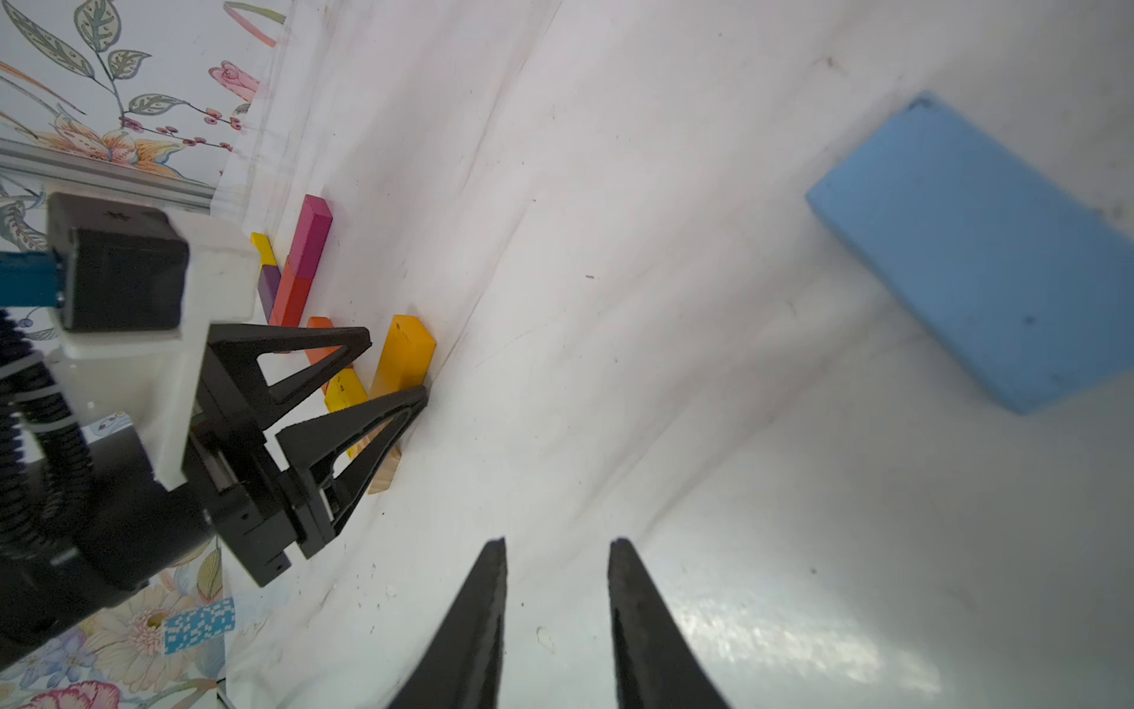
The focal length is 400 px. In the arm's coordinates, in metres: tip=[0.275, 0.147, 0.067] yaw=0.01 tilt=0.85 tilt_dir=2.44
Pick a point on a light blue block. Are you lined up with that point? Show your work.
Light blue block: at (1001, 262)
Where the gripper would land, going straight down: (663, 503)
Offset right in the image ≈ 0.080 m
Offset up in the image ≈ 0.064 m
Image right, in the arm's axes = (cos(yaw), sin(yaw)) = (cos(0.01), sin(0.01)) = (1.000, 0.010)
Image up, in the arm's axes = (-sin(yaw), cos(yaw)) = (-0.010, 1.000)
Move = offset right × image right + offset up × image up = 0.080 × (1.000, 0.010) + 0.064 × (-0.010, 1.000) = (0.079, 0.065) m
Goal = tip + move = (0.275, 0.147) + (0.079, 0.065) = (0.354, 0.212) m
Length of the move = √(0.079² + 0.065²) = 0.102 m
Lined up (within 0.02 m)? 0.102 ≥ 0.02, so no
